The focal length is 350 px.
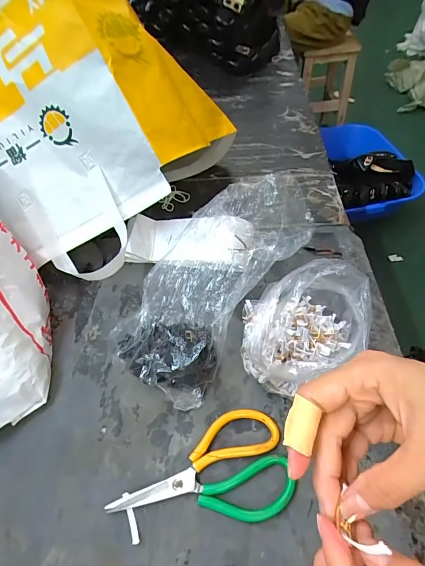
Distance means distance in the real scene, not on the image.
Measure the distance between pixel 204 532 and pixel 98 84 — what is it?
541mm

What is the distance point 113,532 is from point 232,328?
0.264m

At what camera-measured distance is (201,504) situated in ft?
1.198

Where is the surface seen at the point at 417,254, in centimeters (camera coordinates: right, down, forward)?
(87.4, -12.0, 149.7)

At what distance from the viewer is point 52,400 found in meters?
0.444

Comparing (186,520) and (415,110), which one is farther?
(415,110)

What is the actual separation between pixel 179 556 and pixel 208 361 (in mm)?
192

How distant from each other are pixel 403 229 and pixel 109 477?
160.0 centimetres

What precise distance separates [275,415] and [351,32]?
1706 mm

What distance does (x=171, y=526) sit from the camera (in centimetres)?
36.0

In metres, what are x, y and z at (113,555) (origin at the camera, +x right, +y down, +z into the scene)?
(-0.098, 0.272, 0.350)

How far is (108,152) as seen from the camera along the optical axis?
49.3cm

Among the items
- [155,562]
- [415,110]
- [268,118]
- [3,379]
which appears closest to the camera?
[155,562]

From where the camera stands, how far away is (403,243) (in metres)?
1.535

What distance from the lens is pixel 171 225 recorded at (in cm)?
56.0

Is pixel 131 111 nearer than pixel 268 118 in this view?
Yes

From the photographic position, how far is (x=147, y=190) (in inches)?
19.99

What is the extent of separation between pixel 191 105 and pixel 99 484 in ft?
1.711

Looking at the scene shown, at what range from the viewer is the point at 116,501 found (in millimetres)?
373

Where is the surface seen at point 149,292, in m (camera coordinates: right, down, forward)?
(-0.082, 0.012, 0.453)

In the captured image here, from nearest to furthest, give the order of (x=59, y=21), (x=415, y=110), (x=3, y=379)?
(x=3, y=379) → (x=59, y=21) → (x=415, y=110)

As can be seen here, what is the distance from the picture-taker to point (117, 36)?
1.539 feet
